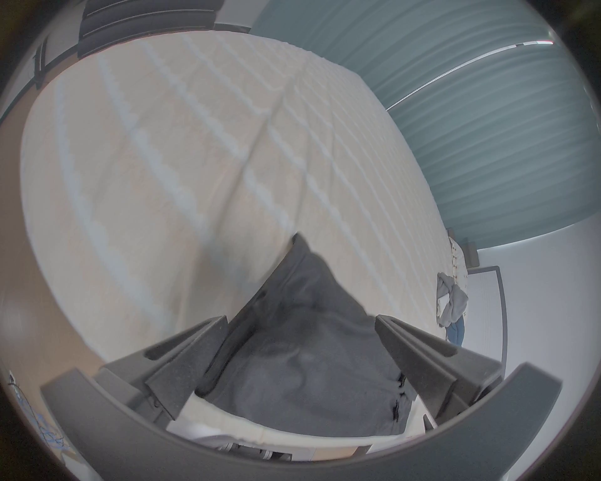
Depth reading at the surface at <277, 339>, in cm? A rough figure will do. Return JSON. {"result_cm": 14}
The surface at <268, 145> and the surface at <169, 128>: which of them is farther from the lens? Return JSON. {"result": "surface at <268, 145>"}
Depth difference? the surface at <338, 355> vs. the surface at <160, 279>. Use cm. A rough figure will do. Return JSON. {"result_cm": 7}
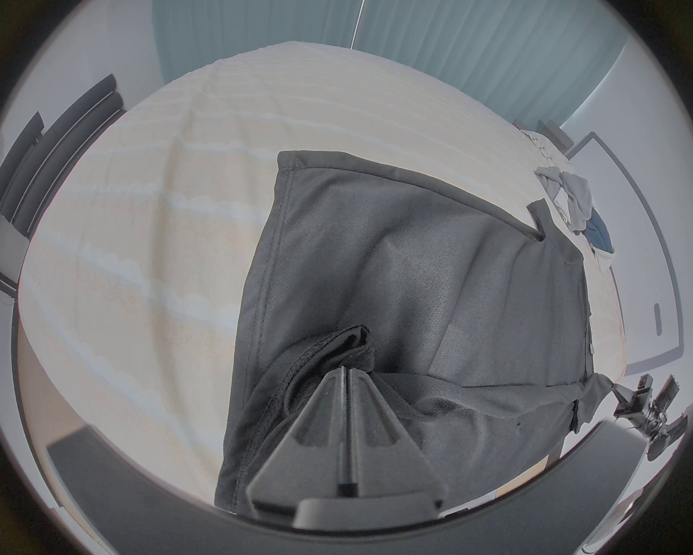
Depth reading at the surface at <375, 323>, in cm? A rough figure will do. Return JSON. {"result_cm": 11}
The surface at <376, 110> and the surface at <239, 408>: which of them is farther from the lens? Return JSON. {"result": "surface at <376, 110>"}
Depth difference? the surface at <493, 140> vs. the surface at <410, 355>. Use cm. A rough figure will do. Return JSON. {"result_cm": 25}
